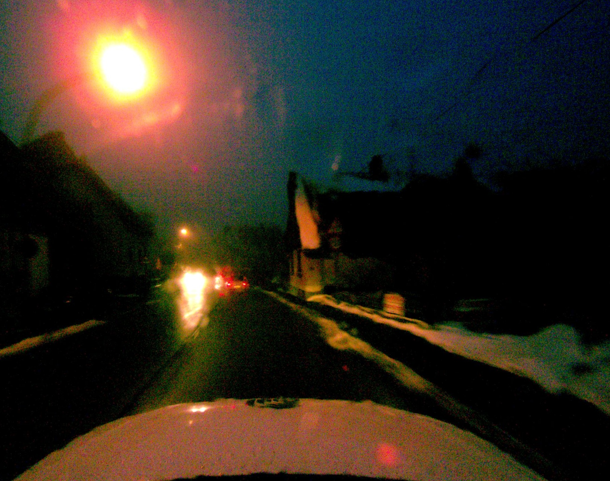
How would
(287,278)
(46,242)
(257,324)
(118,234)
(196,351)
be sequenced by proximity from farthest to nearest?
(287,278), (118,234), (46,242), (257,324), (196,351)

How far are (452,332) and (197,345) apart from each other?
5333mm

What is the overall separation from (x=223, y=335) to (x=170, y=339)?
1267 millimetres

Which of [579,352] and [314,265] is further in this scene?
[314,265]

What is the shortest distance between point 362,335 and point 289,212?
15540 millimetres

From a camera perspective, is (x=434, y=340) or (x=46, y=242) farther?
(x=46, y=242)

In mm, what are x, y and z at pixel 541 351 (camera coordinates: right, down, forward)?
(4257, 2013, 6432)

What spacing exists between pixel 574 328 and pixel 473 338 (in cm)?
278

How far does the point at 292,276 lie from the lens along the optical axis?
2227cm

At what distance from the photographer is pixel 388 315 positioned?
9.14 meters

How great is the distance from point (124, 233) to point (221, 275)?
1675cm

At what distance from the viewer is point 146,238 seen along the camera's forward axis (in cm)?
2223

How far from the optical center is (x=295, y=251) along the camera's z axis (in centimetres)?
2046

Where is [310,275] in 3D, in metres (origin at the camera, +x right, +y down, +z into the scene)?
(0.22, 1.75, 16.56)

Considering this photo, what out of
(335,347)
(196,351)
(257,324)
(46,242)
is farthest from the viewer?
(46,242)

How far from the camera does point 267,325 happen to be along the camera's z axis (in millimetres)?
9389

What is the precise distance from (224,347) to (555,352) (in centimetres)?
622

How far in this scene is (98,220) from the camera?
21.6 m

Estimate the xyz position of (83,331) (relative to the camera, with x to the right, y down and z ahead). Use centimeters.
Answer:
(-644, 261, 885)

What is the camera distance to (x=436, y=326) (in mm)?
7370

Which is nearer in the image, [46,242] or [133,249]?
[46,242]

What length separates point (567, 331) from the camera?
7.79 m

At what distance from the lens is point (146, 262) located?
2213cm
